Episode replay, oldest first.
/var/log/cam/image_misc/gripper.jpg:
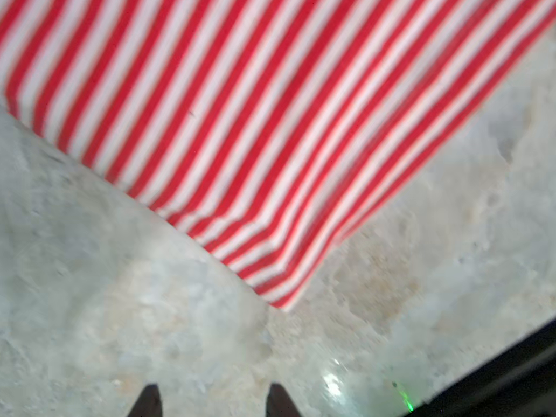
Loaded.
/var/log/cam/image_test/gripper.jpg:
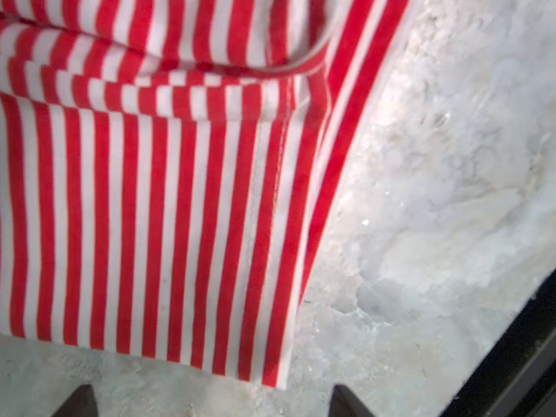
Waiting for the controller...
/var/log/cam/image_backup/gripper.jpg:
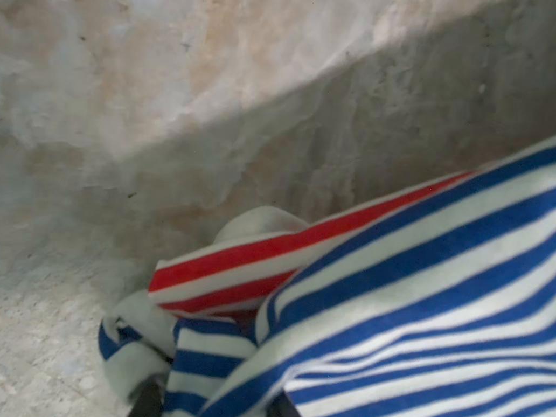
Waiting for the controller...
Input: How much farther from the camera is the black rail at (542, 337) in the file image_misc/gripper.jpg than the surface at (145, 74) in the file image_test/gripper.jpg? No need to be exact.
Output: 10 cm
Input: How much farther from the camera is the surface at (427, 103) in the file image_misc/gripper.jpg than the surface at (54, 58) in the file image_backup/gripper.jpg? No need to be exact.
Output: 5 cm
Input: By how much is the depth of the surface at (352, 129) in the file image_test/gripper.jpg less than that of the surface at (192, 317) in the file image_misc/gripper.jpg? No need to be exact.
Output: 5 cm
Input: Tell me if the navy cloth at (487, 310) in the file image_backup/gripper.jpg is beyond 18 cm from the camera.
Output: nope
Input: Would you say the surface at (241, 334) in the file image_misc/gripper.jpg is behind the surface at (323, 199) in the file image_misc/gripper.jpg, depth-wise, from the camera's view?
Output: yep
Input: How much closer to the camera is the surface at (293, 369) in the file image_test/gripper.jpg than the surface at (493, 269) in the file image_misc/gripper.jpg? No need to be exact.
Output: 3 cm
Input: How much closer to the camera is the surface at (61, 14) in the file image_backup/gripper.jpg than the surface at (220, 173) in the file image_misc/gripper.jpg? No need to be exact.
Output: 5 cm
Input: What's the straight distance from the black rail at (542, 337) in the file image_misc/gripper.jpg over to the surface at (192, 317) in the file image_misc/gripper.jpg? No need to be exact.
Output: ~17 cm
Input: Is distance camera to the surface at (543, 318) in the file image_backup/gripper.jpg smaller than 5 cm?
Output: nope
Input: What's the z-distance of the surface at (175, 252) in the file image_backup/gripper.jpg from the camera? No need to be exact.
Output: ~11 cm
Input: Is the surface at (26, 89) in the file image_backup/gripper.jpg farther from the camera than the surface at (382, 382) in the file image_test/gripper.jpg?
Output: nope
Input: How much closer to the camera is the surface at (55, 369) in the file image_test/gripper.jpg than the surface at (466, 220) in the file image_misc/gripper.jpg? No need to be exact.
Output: 3 cm
